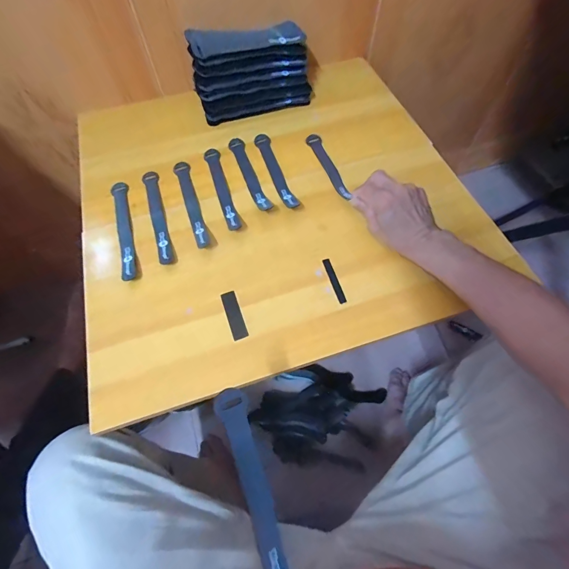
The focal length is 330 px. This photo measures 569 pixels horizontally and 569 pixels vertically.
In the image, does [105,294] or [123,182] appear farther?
[123,182]

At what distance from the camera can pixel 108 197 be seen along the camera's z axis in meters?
0.543

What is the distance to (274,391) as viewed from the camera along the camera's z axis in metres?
0.856

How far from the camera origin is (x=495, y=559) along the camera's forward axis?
1.218 ft

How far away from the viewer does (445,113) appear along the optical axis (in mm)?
1019

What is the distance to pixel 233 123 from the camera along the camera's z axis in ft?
2.043

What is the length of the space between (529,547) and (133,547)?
17.14 inches

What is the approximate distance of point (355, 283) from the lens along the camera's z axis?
17.90 inches

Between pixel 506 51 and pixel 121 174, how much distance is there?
0.850m

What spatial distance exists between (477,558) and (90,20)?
0.940 m

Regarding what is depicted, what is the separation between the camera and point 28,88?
1.962 ft

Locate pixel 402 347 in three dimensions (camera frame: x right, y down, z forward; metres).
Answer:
(0.323, 0.173, 0.908)

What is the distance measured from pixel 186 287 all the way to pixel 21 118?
498 mm

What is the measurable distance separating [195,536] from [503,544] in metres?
0.353

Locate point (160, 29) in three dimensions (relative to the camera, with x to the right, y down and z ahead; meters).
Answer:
(-0.214, -0.440, 0.574)

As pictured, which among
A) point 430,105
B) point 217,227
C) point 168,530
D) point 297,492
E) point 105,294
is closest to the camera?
point 168,530

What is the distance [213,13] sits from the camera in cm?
57.8

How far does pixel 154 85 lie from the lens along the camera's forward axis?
2.098 feet

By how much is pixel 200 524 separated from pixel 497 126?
116.8cm

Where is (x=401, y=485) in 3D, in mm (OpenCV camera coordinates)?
(158, 273, 451)

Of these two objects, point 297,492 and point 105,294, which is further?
point 297,492

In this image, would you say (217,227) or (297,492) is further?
(297,492)

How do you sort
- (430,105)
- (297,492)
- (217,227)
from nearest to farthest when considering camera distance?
(217,227)
(297,492)
(430,105)
